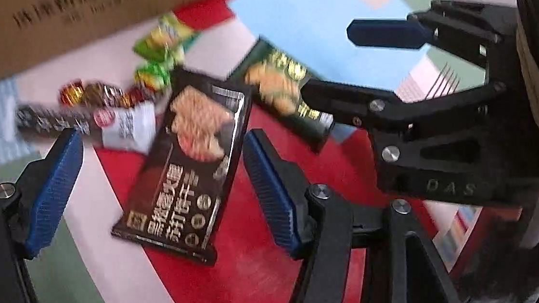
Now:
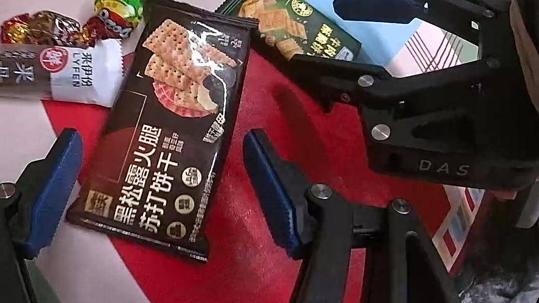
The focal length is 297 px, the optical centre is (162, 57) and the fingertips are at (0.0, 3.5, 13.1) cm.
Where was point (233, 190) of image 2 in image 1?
[237, 213]
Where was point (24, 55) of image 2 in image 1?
[80, 113]
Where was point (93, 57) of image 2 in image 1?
[134, 116]
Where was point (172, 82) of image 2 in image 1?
[191, 135]
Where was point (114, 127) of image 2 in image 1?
[149, 167]
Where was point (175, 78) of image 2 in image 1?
[194, 132]
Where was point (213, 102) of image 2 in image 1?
[221, 149]
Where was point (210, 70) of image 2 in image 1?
[219, 125]
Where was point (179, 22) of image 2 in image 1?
[197, 87]
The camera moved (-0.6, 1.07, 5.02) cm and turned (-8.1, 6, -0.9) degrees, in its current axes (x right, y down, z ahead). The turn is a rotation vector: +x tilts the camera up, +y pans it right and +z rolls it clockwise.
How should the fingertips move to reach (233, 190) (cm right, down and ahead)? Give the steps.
Match in image 1: (237, 213)
Lens distortion: too large to triangulate
Depth by eye ≈ 12.6 cm
Right of the camera ≈ 3.3 cm
Down from the camera ≈ 6.2 cm
Offset = (right, down, depth) − fingertips = (3.3, 6.2, 12.6) − (0.0, 3.5, 13.1) = (3.3, 2.7, -0.5) cm
Between the fingers? no
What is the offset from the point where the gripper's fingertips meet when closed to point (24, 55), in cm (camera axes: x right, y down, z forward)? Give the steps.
Match in image 1: (80, 113)
Lens distortion: too large to triangulate
Depth by eye ≈ 12.9 cm
Right of the camera ≈ -6.5 cm
Down from the camera ≈ -0.1 cm
Offset = (right, down, depth) − fingertips = (-6.5, -0.1, 12.9) − (0.0, 3.5, 13.1) = (-6.5, -3.6, -0.2) cm
Between the fingers? no
